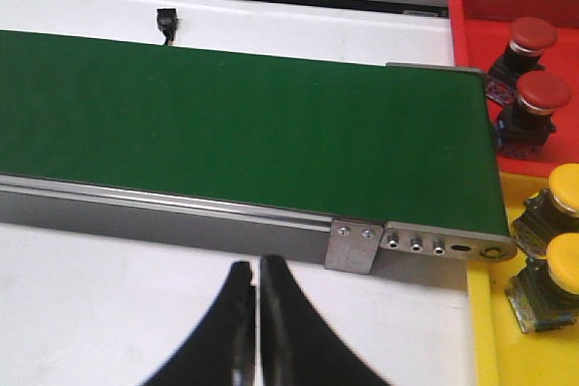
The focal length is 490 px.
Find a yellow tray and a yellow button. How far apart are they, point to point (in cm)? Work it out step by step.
Yellow tray: pixel (526, 371), depth ≈ 32.1 cm
Yellow button: pixel (562, 253), depth ≈ 28.8 cm
Offset across the image ≈ 8.2 cm
Depth offset = 32.1 − 28.8 = 3.3 cm
Straight-line distance = √(offset across the image² + depth offset²) = √(8.2² + 3.3²) = 8.8 cm
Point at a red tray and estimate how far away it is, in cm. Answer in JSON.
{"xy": [484, 10], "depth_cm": 53.2}
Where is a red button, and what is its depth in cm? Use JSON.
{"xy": [544, 90], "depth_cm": 36.7}
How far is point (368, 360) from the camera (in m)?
0.330
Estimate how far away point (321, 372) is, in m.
0.069
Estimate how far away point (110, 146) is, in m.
0.355
